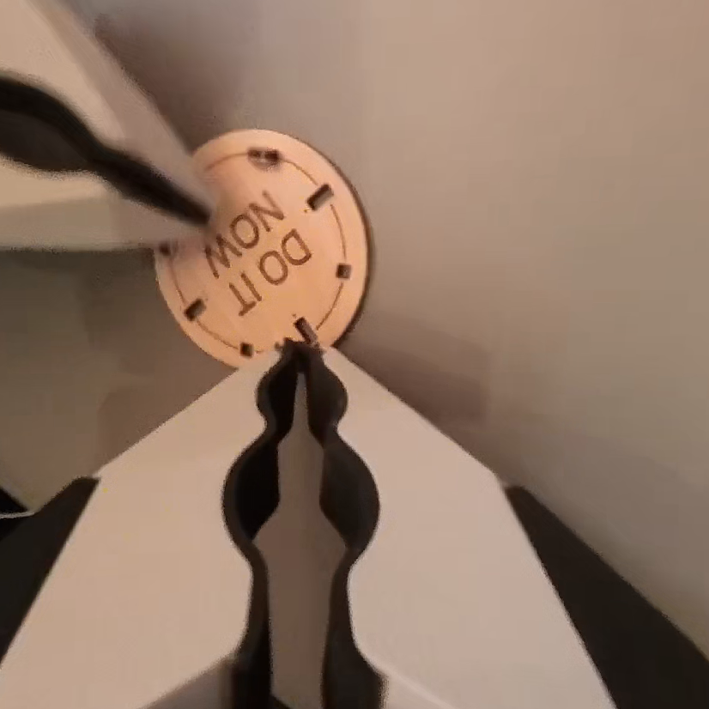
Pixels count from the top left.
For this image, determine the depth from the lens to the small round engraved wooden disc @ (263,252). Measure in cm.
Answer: 15.6 centimeters
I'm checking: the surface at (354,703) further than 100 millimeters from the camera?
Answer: no
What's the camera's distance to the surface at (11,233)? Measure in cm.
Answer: 12.7 centimeters
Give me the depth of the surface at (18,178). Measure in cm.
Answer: 12.2 centimeters
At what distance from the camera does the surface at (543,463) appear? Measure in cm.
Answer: 14.9 centimeters
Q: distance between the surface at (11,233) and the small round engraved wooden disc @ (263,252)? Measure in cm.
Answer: 5.3 centimeters
